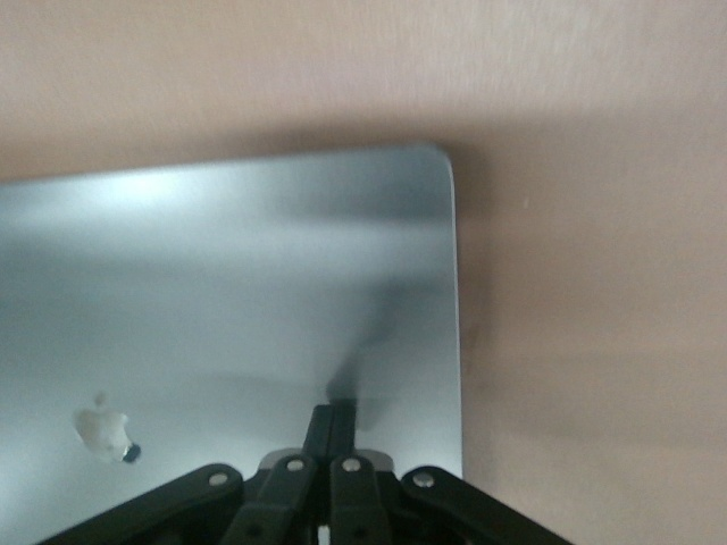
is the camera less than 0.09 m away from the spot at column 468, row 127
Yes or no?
No

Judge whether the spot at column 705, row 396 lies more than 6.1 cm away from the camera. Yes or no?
Yes

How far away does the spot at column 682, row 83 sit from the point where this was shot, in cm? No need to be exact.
About 12 cm from the camera.

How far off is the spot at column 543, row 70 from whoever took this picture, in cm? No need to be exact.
Somewhere near 12 cm.

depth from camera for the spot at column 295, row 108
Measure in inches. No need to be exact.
5 in.

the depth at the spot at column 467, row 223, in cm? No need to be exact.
Roughly 14 cm.

